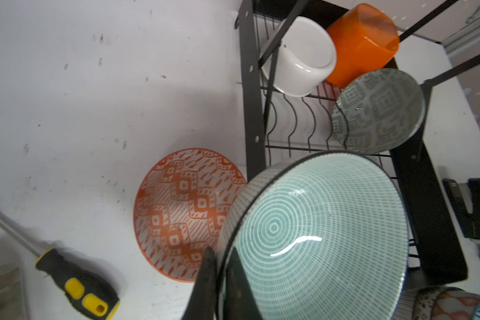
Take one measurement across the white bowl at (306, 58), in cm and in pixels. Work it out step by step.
Physical size ≈ 10.9 cm
Opposite edges: (287, 94), (321, 27)
Apparent size = √((321 − 287)² + (94 − 27)²) = 75 px
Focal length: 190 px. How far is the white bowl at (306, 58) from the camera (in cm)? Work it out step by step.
Distance from the camera = focal length × physical size / apparent size = 190 × 10.9 / 75 = 27.6 cm
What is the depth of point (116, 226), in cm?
21.3
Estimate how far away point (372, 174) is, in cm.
10.1
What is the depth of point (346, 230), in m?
0.126
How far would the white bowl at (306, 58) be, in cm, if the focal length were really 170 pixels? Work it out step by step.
Distance from the camera = focal length × physical size / apparent size = 170 × 10.9 / 75 = 24.7 cm
